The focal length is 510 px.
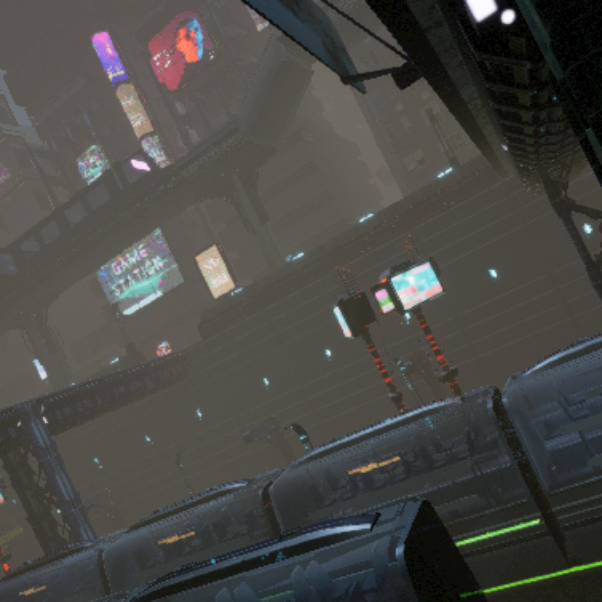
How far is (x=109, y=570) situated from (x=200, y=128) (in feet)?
133

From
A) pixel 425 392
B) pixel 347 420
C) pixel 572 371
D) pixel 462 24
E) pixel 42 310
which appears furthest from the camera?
pixel 42 310

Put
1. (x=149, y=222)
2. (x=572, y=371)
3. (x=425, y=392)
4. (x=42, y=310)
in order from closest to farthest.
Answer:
(x=572, y=371), (x=425, y=392), (x=149, y=222), (x=42, y=310)

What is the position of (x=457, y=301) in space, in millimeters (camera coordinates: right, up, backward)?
(9787, 21, -30626)

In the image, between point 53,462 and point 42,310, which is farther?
point 42,310

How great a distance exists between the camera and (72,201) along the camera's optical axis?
4372cm

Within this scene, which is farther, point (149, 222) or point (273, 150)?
point (149, 222)

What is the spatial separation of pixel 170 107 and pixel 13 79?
858 inches

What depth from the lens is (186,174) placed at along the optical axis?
39.0 meters

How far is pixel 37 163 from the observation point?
5695 centimetres

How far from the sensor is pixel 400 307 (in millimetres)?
18571

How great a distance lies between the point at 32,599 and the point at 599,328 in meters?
30.7

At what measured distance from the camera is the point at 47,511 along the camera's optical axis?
2972cm

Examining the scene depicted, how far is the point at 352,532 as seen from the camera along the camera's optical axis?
9.12m

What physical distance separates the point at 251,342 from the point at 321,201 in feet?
52.5

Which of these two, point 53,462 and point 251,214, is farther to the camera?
point 251,214

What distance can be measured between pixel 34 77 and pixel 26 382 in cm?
3754

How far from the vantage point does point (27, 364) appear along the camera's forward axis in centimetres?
7042

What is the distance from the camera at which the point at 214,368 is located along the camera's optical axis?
39088mm

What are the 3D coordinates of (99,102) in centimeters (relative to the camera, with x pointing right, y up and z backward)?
(-2066, 2085, -5651)

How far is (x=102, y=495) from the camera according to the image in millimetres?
44676

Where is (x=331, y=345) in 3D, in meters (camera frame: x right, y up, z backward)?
(2.25, -3.02, -34.80)

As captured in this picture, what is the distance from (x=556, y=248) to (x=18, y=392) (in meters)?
69.4
